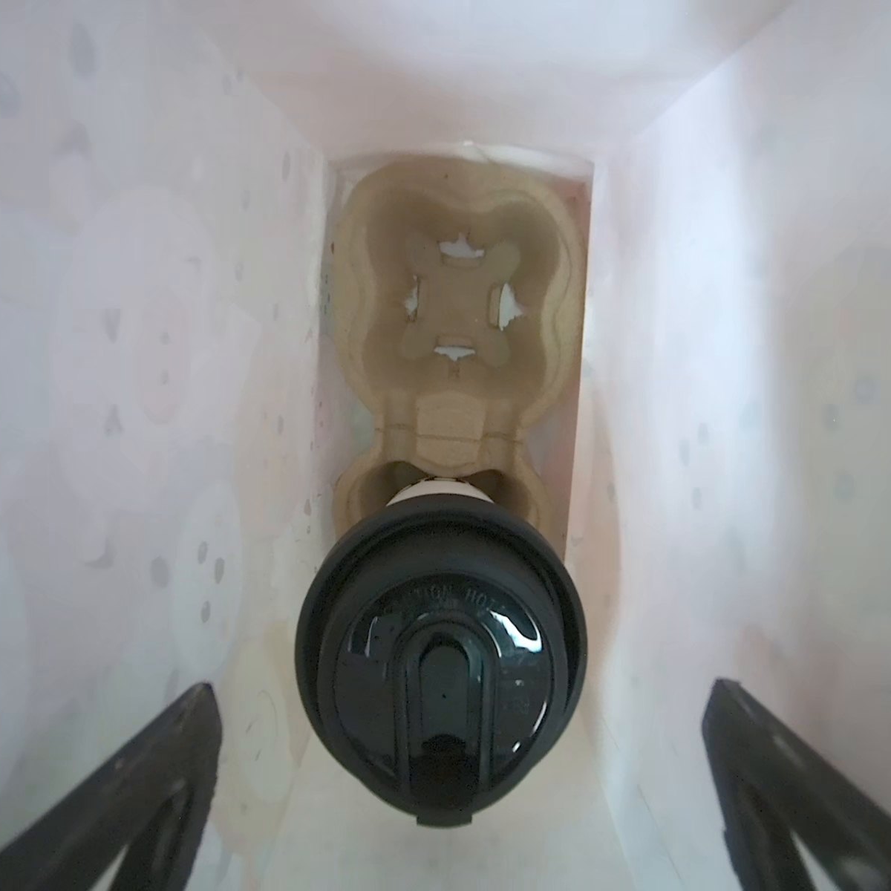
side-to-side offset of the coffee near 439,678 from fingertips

0.4 cm to the left.

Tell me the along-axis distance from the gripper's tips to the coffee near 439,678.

3.1 cm.

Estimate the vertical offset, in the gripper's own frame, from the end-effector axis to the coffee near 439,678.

3.2 cm down.

